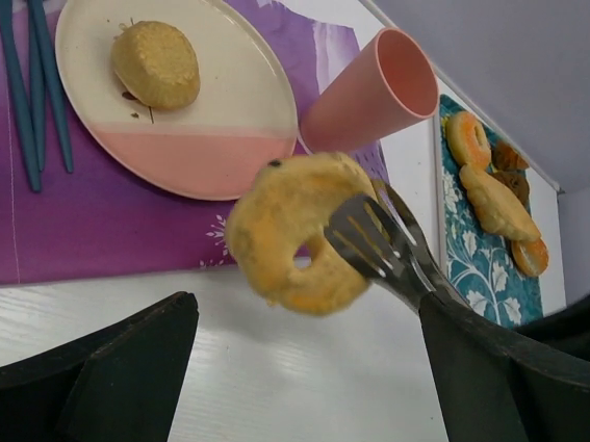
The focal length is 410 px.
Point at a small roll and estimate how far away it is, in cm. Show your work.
Position in the image: (531, 255)
Opposite edges: (514, 260), (548, 256)
Size in the image = √((548 - 514)² + (260 - 256)²) = 34 px
Physical size ≈ 5.3 cm
Depth = focal length × physical size / size in the image = 410 × 5.3 / 34 = 63.9 cm
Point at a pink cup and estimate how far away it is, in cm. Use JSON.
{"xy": [385, 93], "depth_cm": 33.5}
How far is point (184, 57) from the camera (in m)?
0.311
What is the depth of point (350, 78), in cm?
35.8
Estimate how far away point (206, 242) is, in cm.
32.6
